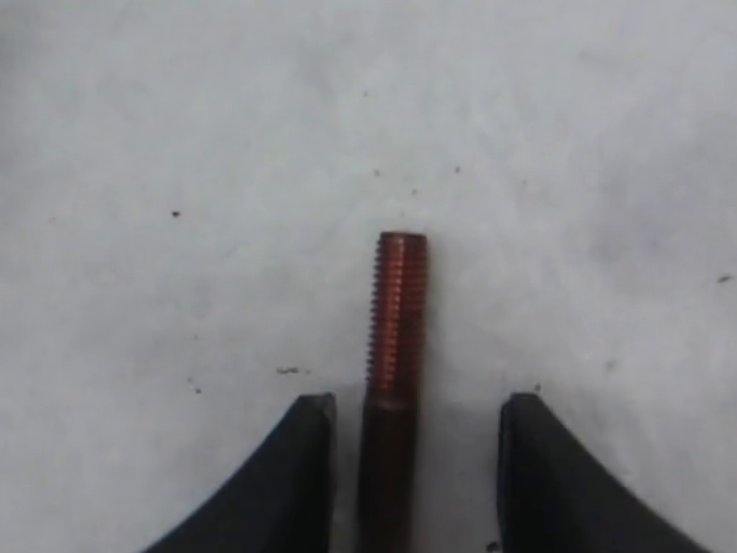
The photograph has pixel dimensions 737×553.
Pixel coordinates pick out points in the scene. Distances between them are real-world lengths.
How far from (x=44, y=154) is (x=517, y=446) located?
3.89 inches

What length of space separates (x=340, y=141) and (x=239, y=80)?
2.1cm

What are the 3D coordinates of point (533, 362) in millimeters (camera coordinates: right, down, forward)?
(30, 15, 126)

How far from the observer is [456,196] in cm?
12.4

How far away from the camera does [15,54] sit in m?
0.13

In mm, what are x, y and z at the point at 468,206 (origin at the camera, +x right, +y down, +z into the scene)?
(18, -12, 124)

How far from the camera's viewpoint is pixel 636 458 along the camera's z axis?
0.409ft

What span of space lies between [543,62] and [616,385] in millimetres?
58

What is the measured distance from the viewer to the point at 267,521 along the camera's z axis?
81 mm

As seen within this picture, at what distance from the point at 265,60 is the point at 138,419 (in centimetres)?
7.0

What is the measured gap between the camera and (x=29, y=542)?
14.3 cm

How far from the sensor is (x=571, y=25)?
0.12m

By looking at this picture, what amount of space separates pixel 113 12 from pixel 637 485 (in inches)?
4.97

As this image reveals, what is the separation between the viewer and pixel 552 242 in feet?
0.40

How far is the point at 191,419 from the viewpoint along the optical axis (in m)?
0.14

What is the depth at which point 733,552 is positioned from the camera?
12.4 cm

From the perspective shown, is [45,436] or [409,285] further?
[45,436]

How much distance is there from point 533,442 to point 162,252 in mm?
75

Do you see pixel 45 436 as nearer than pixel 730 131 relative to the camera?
No

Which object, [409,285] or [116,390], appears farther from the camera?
[116,390]

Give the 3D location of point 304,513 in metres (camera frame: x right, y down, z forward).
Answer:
(-0.009, 0.033, 0.102)
